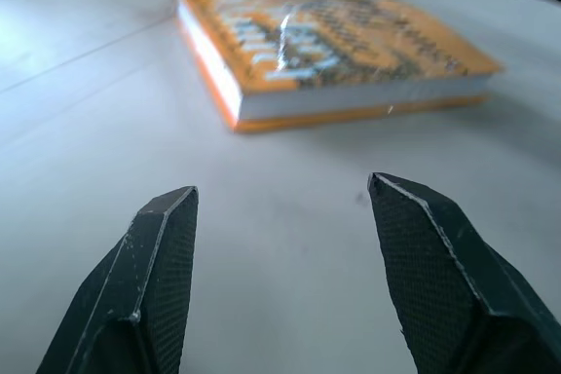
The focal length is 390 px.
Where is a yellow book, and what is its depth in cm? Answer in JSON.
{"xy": [327, 48], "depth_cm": 27.3}
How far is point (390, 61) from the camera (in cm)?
27.6
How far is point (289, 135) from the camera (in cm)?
24.8
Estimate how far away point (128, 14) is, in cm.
32.4
